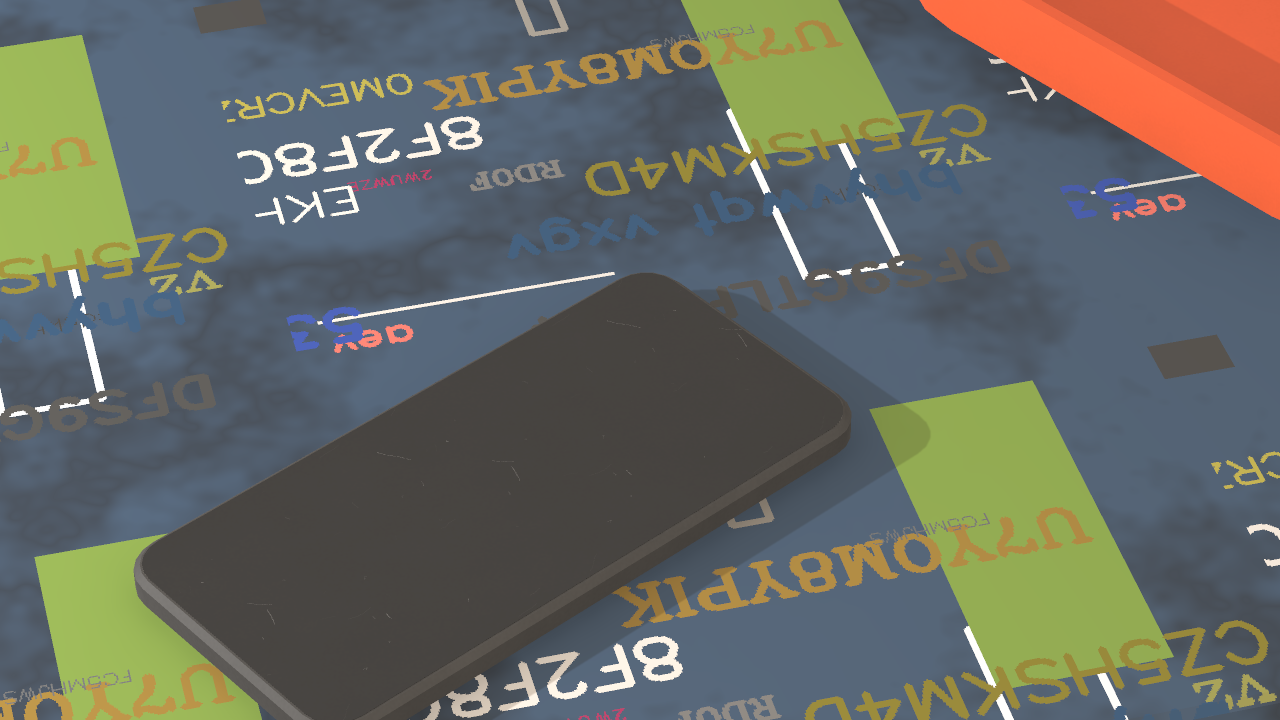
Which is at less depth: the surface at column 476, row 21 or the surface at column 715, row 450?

the surface at column 715, row 450

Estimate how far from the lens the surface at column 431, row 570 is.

~0.901 meters

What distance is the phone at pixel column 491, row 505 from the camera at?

~0.917 meters

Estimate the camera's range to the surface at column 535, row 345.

~0.960 meters

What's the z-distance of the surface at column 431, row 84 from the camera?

~1.053 meters

